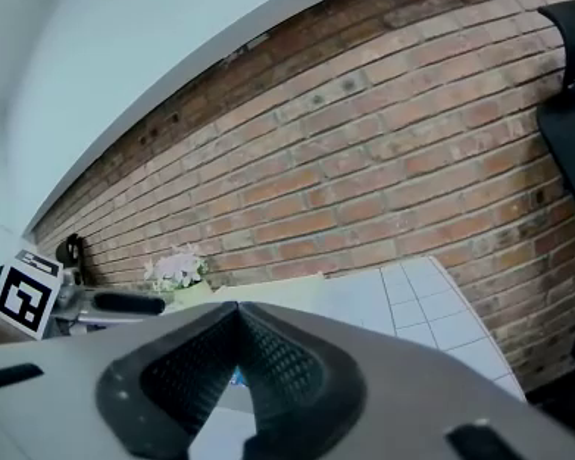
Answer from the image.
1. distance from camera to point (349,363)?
0.062 metres.
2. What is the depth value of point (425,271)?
0.473 metres.
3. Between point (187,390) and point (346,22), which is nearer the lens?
Point (187,390).
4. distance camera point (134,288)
0.930 metres.
